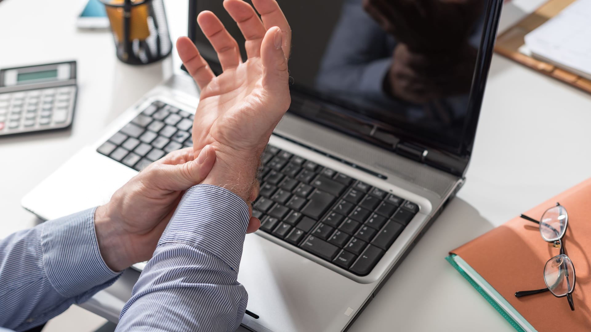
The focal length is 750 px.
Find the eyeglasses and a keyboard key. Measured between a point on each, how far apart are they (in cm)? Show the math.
Eyeglasses: pixel (558, 263), depth ≈ 75.8 cm
Keyboard key: pixel (367, 260), depth ≈ 79.8 cm
Difference in the image plane ≈ 19.0 cm
Depth difference = 79.8 − 75.8 = 4.0 cm
Total distance = √(difference in the image plane² + depth difference²) = √(19.0² + 4.0²) = 19.4 cm
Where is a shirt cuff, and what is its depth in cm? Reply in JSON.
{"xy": [210, 222], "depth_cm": 73.8}
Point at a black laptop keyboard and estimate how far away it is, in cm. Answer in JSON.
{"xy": [286, 194], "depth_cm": 86.7}
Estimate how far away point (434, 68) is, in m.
0.844
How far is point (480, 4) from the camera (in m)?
0.783
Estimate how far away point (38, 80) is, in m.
1.057
